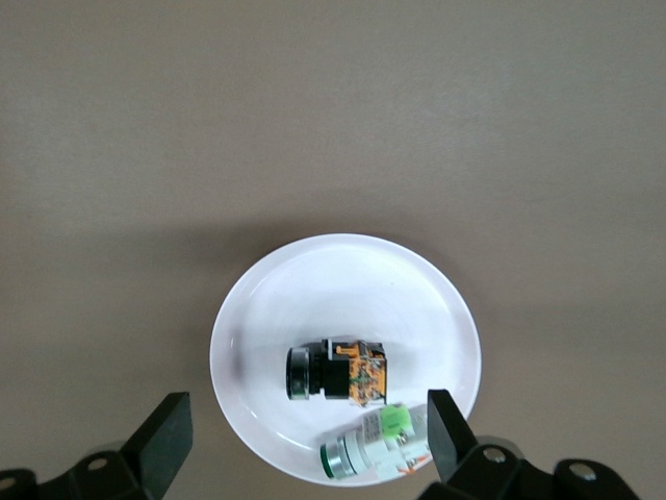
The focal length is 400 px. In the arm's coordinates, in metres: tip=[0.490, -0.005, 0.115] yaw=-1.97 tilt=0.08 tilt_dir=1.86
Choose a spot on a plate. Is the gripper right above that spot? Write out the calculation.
Plate: pixel (338, 286)
Spot straight below the gripper: (328, 308)
Error right in the image ≈ 0.008 m
Error up in the image ≈ 0.015 m
Image right, in the arm's axes = (cos(yaw), sin(yaw)) = (cos(-1.97), sin(-1.97)) = (-0.389, -0.921)
Image up, in the arm's axes = (-sin(yaw), cos(yaw)) = (0.921, -0.389)
Move = error right · image right + error up · image up = 0.008 · (-0.389, -0.921) + 0.015 · (0.921, -0.389) = (0.011, -0.013) m
Goal = tip + move = (0.490, -0.005) + (0.011, -0.013) = (0.501, -0.018) m
Length of the move = √(0.011² + (-0.013)²) = 0.017 m
Lined up (within 0.02 m)? 0.017 < 0.02, so yes
